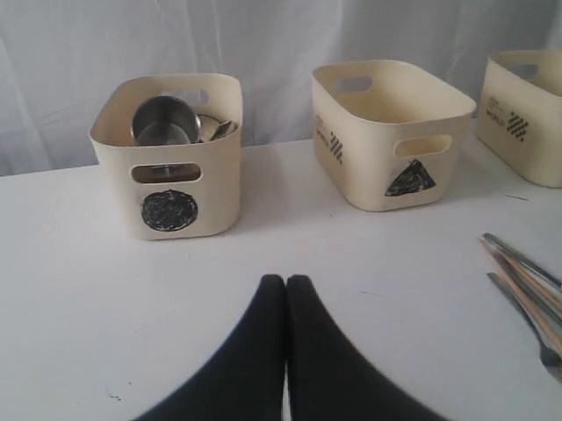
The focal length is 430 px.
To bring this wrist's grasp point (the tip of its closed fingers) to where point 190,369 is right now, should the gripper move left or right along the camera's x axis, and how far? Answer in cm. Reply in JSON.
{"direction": "left", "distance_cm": 8.4}

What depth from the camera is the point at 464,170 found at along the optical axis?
2.376 feet

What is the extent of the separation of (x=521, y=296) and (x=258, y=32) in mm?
560

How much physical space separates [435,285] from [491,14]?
0.59m

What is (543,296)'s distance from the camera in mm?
478

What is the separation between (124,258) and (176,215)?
0.273 ft

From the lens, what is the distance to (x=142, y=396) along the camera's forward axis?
381 millimetres

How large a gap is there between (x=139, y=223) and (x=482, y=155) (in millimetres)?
591

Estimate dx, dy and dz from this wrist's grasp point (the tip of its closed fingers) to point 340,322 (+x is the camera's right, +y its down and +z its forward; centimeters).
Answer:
(6.1, 10.4, 33.0)

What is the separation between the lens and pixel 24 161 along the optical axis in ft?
2.53

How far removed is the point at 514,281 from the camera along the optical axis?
49.4 centimetres

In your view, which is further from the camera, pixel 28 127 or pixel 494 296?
pixel 28 127

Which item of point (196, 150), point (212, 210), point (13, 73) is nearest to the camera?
point (196, 150)

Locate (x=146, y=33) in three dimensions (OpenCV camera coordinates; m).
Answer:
(-0.217, -0.256, 0.708)

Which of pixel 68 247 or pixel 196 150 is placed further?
pixel 68 247

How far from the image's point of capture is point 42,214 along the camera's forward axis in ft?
2.03

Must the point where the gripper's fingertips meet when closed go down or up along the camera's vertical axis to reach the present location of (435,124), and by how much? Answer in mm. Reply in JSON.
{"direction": "up", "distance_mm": 113}

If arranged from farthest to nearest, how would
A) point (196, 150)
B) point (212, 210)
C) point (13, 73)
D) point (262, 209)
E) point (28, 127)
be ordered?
point (28, 127)
point (13, 73)
point (262, 209)
point (212, 210)
point (196, 150)

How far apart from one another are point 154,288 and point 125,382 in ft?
0.39

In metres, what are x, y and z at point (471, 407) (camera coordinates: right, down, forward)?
(0.163, 0.184, 0.371)

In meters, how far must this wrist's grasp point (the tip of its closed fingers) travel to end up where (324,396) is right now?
0.06

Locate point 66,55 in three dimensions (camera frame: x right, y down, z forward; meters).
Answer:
(-0.342, -0.217, 0.700)

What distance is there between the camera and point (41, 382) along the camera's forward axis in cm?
39.3

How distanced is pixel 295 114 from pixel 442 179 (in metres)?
0.33

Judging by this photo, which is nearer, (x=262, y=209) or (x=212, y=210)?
(x=212, y=210)

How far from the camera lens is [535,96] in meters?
0.64

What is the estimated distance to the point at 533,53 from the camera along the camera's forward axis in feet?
2.58
